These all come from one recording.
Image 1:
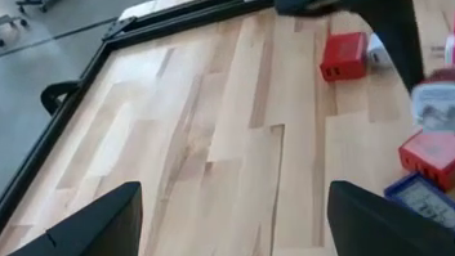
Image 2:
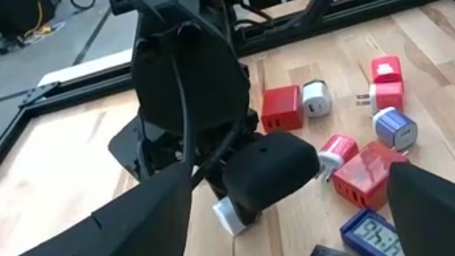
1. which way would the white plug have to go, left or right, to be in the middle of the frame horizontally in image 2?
left
